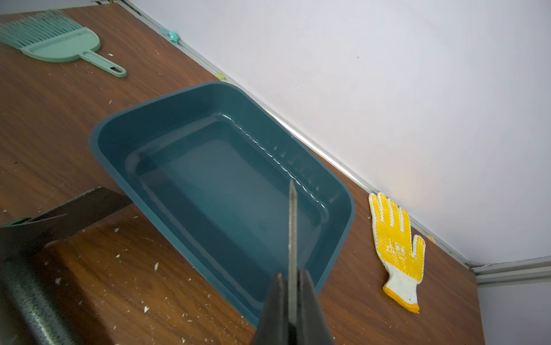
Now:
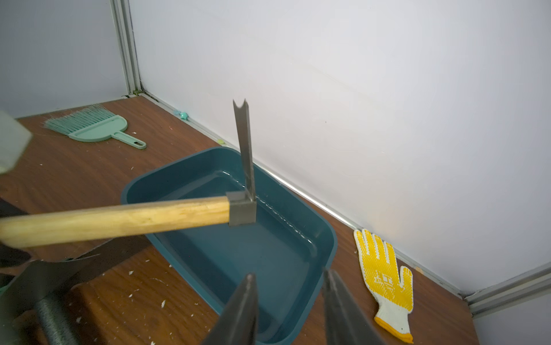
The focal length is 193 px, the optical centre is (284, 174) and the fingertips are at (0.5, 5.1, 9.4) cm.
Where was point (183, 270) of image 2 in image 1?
[172, 235]
